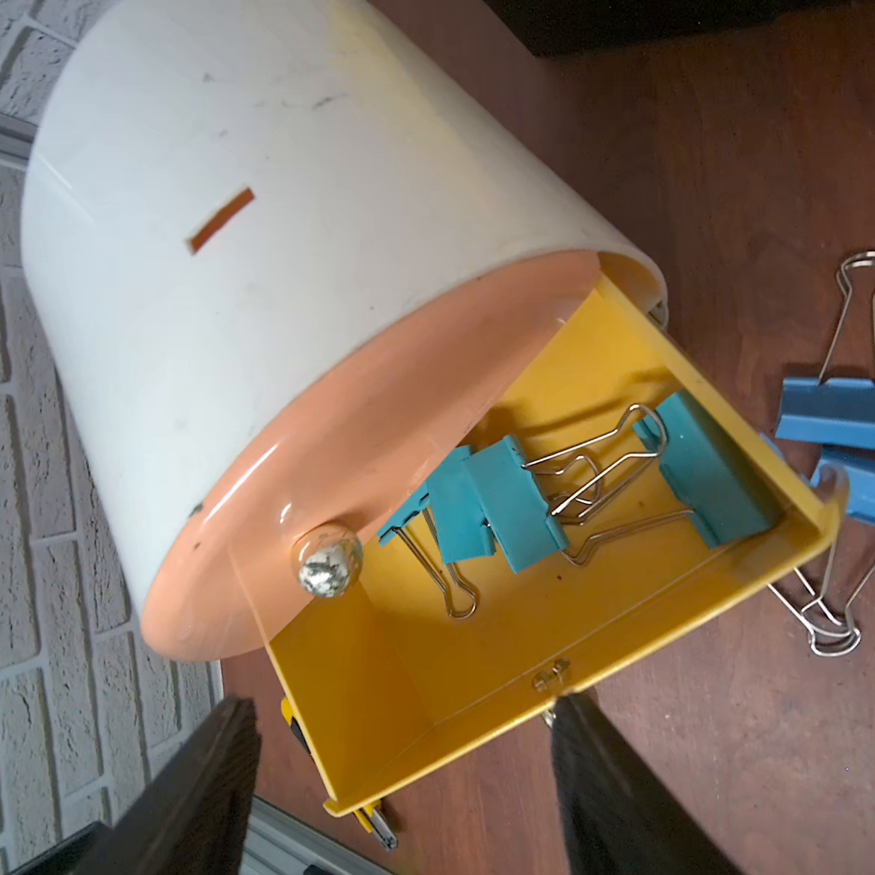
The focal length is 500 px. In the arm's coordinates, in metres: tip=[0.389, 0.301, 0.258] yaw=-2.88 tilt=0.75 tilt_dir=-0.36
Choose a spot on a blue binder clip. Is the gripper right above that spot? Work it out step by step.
Blue binder clip: at (857, 413)
Going straight down, the gripper lands at: (621, 558)
Gap right in the image ≈ 0.078 m
Gap up in the image ≈ 0.057 m
Image right, in the arm's axes = (cos(yaw), sin(yaw)) = (cos(-2.88), sin(-2.88)) = (-0.966, -0.259)
Image up, in the arm's axes = (-sin(yaw), cos(yaw)) = (0.259, -0.966)
Move = gap right × image right + gap up × image up = 0.078 × (-0.966, -0.259) + 0.057 × (0.259, -0.966) = (-0.061, -0.075) m
New position = tip + move = (0.389, 0.301) + (-0.061, -0.075) = (0.328, 0.226) m
Distance to move = √((-0.061)² + (-0.075)²) = 0.097 m
Lined up (within 0.02 m)? 0.097 ≥ 0.02, so no
